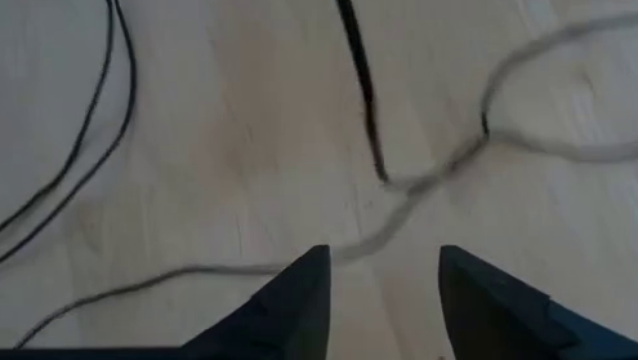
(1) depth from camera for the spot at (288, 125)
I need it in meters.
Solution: 0.204 m
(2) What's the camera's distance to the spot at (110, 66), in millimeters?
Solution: 221 mm
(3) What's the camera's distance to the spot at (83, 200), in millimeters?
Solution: 203 mm
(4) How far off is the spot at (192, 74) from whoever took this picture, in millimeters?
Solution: 216 mm
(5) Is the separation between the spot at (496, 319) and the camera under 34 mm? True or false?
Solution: False
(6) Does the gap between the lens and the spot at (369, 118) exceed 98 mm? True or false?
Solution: True
